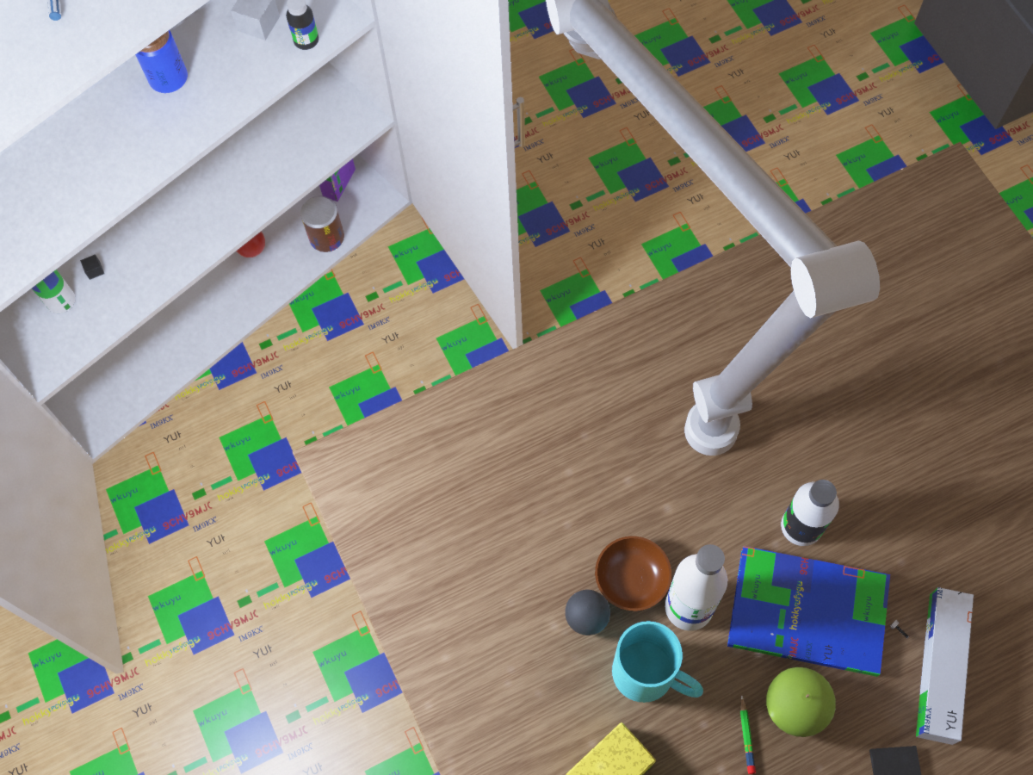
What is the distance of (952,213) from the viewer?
1.82 meters

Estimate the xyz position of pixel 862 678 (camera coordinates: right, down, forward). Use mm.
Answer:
(421, 354, 1576)

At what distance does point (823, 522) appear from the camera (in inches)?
61.05

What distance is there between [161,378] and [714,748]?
148.2cm

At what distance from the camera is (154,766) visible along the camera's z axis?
2.32 m

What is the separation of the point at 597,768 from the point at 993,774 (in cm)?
46.9

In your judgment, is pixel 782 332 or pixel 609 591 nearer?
pixel 782 332

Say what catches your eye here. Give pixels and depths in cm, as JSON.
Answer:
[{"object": "bowl", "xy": [633, 573], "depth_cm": 162.9}, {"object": "bottle", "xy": [696, 588], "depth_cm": 145.5}]

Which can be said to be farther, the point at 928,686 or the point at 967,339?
the point at 967,339

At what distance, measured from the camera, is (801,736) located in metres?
1.52

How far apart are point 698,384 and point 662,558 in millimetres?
224

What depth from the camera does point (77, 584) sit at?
2.24 m

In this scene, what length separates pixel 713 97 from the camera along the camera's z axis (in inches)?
111.81

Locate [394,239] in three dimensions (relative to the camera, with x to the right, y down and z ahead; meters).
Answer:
(-0.256, -0.310, 2.721)

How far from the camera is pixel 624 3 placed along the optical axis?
9.655 feet

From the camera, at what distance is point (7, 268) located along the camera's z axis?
2.03 m

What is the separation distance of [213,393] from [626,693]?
1.32 meters

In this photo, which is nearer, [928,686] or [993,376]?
[928,686]
